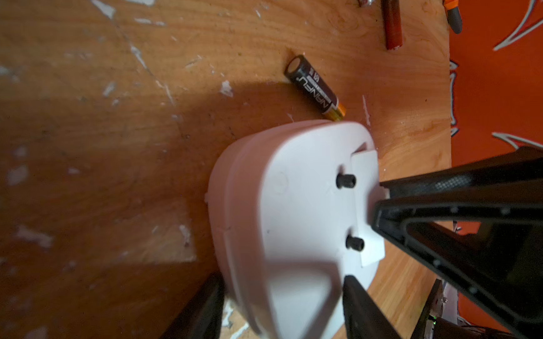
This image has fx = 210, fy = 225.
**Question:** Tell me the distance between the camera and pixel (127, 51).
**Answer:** approx. 76 millimetres

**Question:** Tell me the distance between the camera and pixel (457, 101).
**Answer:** approx. 456 millimetres

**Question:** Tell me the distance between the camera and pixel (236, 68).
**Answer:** approx. 102 millimetres

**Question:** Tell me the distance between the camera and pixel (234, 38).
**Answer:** approx. 101 millimetres

